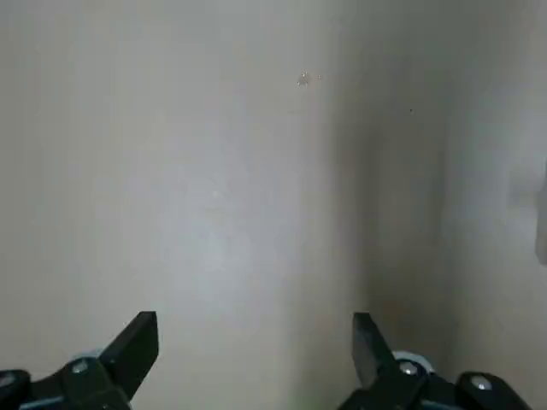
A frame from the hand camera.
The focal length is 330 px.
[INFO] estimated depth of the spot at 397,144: 54.5 cm
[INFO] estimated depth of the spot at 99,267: 61.3 cm
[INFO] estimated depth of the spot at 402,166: 55.1 cm
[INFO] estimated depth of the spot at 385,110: 53.5 cm
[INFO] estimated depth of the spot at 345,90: 53.2 cm
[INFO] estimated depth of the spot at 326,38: 51.8 cm
